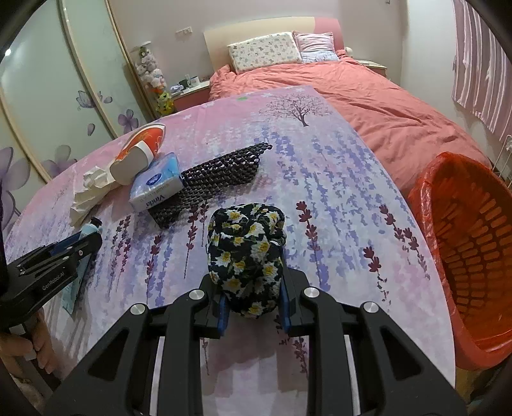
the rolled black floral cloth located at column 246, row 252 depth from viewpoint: 8 cm
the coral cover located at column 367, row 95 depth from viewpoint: 86 cm
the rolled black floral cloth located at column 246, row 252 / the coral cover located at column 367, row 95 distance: 121 cm
